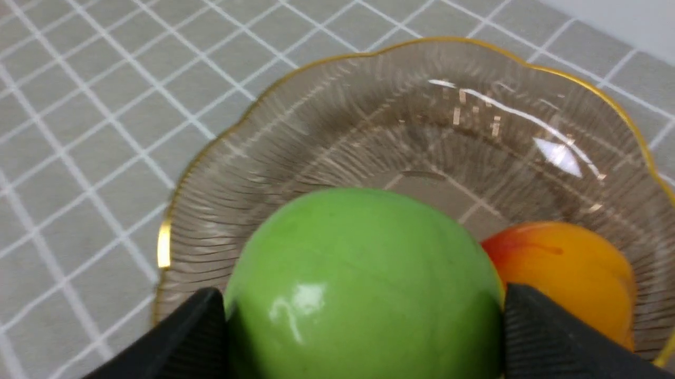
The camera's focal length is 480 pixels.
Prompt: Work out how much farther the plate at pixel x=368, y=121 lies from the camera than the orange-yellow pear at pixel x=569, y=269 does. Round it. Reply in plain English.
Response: Approximately 15cm.

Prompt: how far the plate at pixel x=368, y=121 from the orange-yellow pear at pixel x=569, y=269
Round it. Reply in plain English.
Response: The distance is about 18cm.

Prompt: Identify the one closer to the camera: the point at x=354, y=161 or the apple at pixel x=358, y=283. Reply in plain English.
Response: The apple at pixel x=358, y=283 sits closer.

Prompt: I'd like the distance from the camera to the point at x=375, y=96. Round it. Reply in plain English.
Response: Around 31cm.

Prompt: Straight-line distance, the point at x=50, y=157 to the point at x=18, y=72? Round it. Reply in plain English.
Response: ~11cm

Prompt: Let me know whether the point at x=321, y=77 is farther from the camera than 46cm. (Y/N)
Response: N

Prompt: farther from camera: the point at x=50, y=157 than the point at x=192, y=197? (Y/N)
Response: Y

